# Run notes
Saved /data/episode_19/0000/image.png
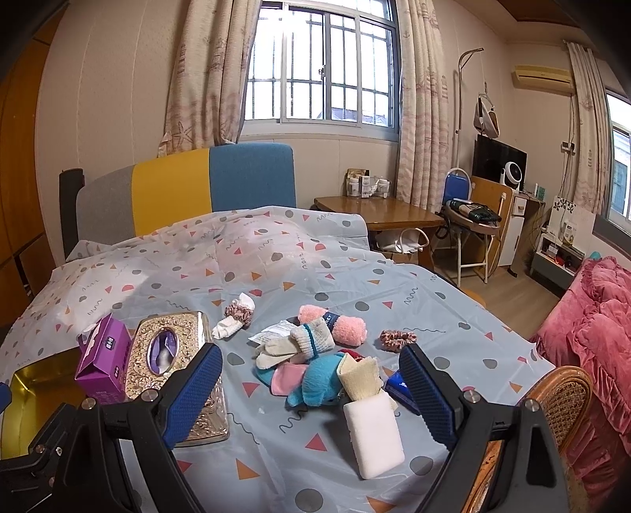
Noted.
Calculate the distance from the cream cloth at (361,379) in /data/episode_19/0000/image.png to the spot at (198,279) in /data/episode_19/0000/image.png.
Just about 54 cm.
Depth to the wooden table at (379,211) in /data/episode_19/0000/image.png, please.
Looks like 113 cm.
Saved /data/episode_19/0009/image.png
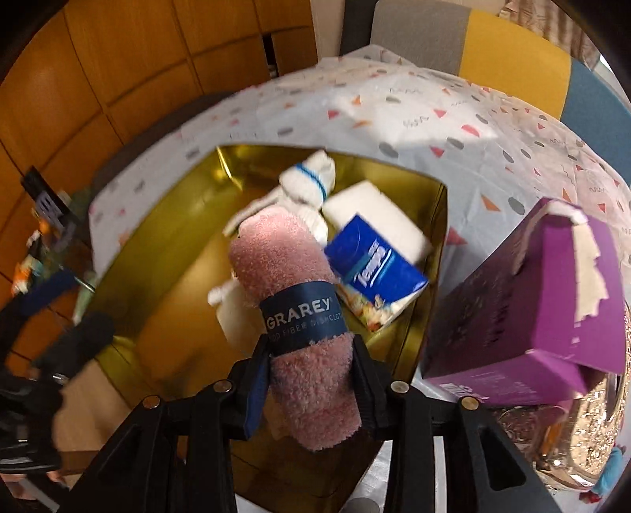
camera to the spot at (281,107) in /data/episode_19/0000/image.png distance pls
Maybe 116 cm.
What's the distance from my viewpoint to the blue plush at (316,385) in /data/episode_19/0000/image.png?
Depth: 27 cm.
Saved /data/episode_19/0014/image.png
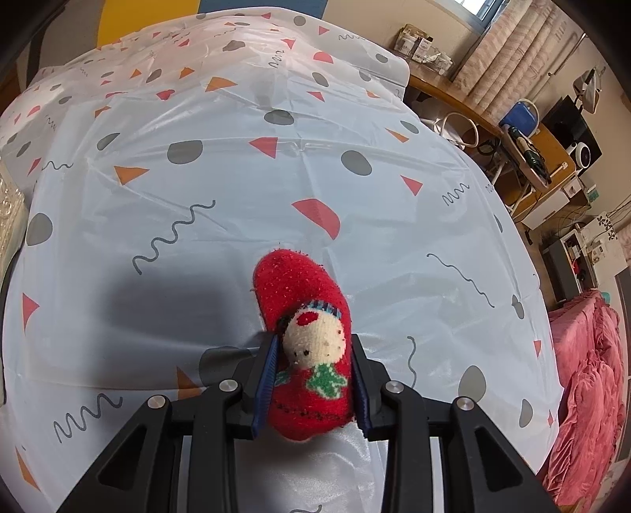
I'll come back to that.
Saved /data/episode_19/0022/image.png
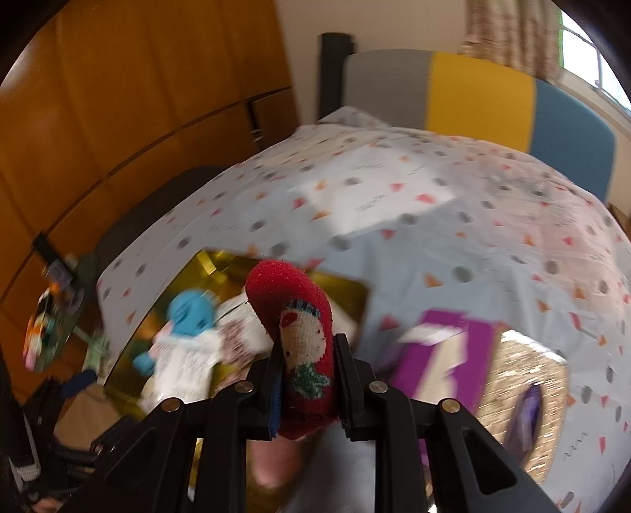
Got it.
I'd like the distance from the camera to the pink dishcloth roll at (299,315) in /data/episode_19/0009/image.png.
I'd say 11 cm.
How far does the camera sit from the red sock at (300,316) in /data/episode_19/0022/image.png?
Approximately 10 cm.
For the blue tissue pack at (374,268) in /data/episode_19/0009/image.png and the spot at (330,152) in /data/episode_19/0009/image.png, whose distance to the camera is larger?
The spot at (330,152) in /data/episode_19/0009/image.png, it's more distant.
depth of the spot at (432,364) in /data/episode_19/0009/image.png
It's 16 cm away.
